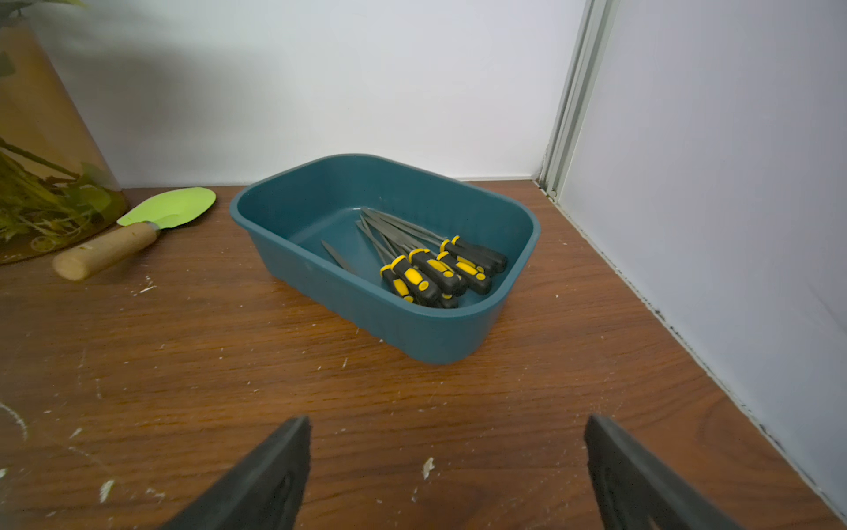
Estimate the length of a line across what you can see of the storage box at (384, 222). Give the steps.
Physical size ≈ 17.1 cm
Edge pixels: (335, 312), (416, 167)
Apparent size = sqrt((416 - 335)^2 + (312 - 167)^2) = 166 px
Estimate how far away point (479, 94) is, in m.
0.437
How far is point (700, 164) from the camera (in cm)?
28.3
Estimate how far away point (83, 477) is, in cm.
16.3
